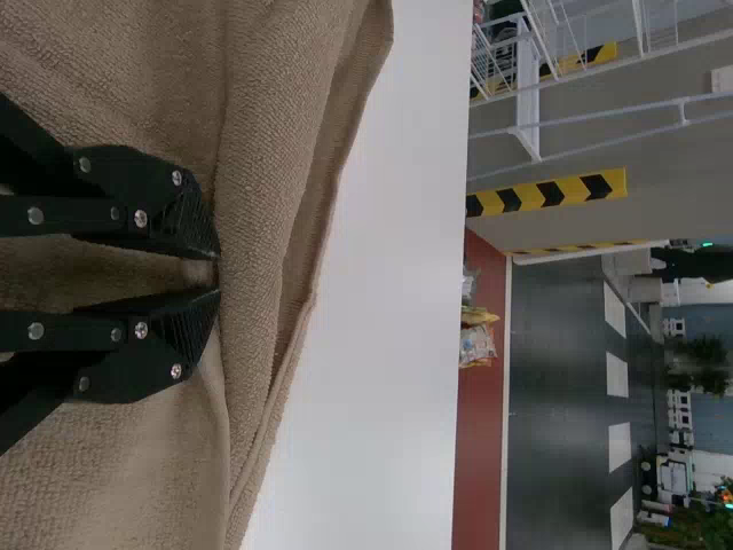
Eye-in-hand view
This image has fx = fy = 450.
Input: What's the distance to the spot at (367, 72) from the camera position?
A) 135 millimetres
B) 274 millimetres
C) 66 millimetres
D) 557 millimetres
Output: B
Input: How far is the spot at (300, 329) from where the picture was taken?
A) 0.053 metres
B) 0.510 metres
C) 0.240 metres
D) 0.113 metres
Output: C
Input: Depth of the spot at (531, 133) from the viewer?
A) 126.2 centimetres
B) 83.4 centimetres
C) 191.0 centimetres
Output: C
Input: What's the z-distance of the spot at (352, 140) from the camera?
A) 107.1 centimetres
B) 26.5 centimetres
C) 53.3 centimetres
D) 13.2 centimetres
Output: B
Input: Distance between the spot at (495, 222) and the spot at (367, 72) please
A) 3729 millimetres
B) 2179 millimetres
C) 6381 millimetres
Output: B
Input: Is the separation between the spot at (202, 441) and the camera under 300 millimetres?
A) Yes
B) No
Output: A
